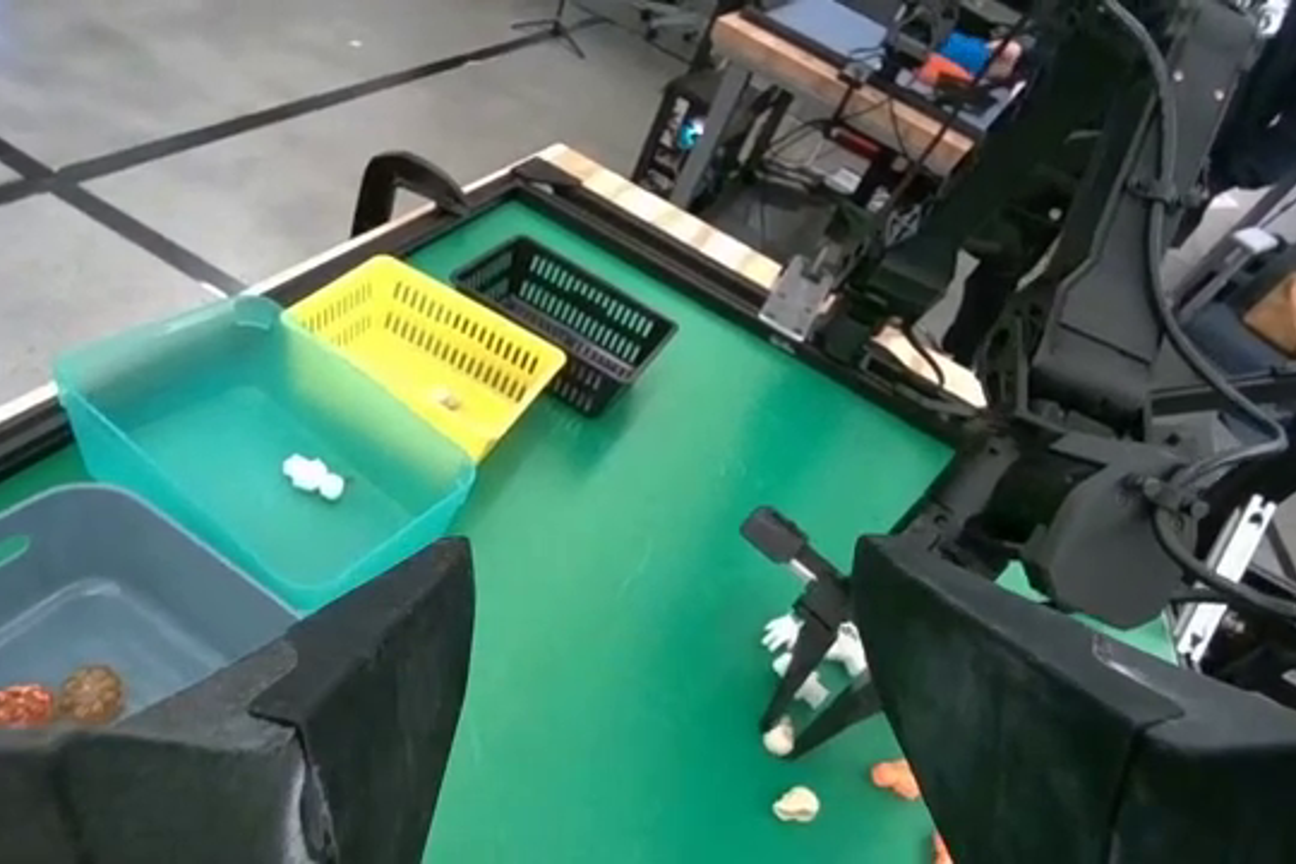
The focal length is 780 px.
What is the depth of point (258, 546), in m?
0.42
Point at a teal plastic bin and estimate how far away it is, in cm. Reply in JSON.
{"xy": [210, 394], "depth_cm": 47.6}
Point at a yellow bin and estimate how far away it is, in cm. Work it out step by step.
Pixel: (466, 368)
Edges: (344, 275), (523, 408)
Size in pixels = √((523 − 344)² + (408 − 275)²) = 223 px
True size ≈ 15.5 cm
Distance from the camera = focal length × true size ÷ size in pixels = 780 × 15.5 ÷ 223 = 54.2 cm
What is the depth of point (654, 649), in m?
0.47
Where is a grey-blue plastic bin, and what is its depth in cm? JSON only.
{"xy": [87, 584], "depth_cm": 36.3}
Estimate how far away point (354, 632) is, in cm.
7.5
